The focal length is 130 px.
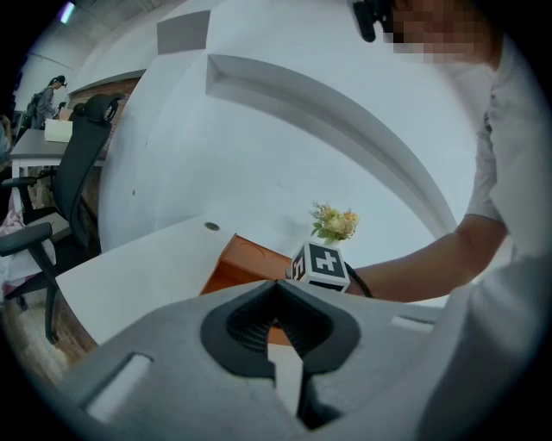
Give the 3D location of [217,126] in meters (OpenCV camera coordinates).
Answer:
(-0.289, -0.460, 0.530)

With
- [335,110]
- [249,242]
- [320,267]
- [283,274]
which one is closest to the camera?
[320,267]

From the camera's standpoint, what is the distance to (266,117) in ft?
1.723

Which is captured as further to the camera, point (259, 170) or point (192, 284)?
point (259, 170)

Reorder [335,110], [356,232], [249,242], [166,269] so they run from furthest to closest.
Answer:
1. [356,232]
2. [335,110]
3. [249,242]
4. [166,269]

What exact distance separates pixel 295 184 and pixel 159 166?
680 millimetres

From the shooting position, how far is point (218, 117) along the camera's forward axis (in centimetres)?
52.0

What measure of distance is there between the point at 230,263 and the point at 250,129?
58.4cm

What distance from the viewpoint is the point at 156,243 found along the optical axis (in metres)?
0.278

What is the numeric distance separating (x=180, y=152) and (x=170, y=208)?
31.2 cm

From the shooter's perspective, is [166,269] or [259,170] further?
[259,170]

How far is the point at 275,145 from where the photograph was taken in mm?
556

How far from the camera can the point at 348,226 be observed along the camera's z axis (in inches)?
16.65

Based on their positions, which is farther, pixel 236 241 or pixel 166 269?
pixel 236 241

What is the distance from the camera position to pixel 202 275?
28.5cm

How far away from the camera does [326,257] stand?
0.183m

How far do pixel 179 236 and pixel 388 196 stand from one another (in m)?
0.998

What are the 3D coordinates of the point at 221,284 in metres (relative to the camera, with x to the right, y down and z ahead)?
(-0.132, 0.158, 0.279)

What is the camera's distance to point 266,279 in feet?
0.979

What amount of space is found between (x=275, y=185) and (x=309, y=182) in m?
0.160

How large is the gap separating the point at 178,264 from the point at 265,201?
1.430ft

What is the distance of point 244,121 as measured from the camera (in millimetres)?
528

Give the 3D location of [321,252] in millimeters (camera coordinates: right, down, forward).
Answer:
(68, 51, 188)
